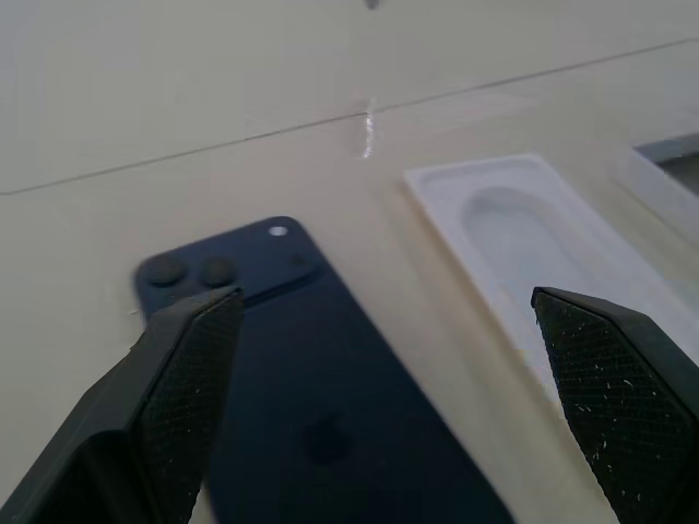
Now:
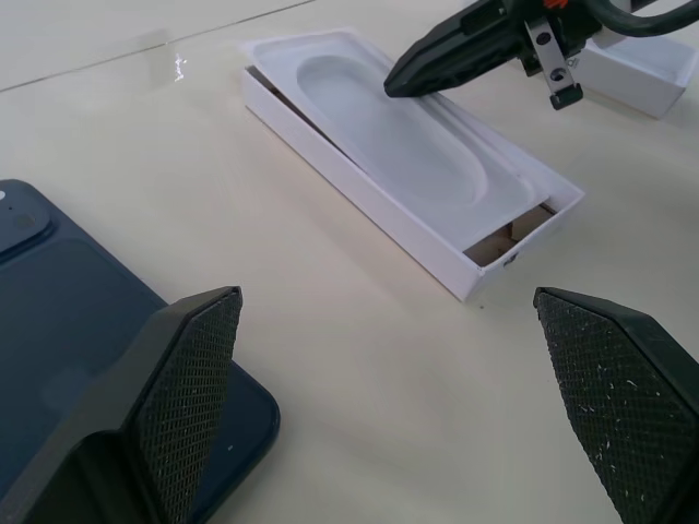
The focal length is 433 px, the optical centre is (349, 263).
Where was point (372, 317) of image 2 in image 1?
hidden
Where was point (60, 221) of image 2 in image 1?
[324, 267]
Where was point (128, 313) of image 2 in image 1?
[372, 369]
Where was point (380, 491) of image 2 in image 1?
out of view
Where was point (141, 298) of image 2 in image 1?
[384, 357]
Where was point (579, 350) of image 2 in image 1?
on the gripper
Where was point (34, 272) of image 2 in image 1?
[299, 307]
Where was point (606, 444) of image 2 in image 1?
on the gripper
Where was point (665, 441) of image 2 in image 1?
on the gripper
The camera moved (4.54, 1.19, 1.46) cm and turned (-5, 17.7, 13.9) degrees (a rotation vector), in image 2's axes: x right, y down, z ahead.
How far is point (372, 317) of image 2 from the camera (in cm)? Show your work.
In image 1: hidden, so can't triangulate
Depth by eye ≈ 18.1 cm
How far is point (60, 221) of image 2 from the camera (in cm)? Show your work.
In image 1: (324, 267)
Lens distortion: small
Corrected for the turn = (324, 267) rotated by (5, -17.7, -13.9) degrees = (181, 252)
Shift in x = 181 - 60 = 121 px
Pixels from centre = 181 - 349 = -168 px
Depth = (focal length · move right - pixels from centre · move ahead) / shift = (433 · 4.54 - (-168) · 1.46) / 121 = (1965.82 - (-245.28)) / 121 = 2211.1 / 121 = 18.3 cm
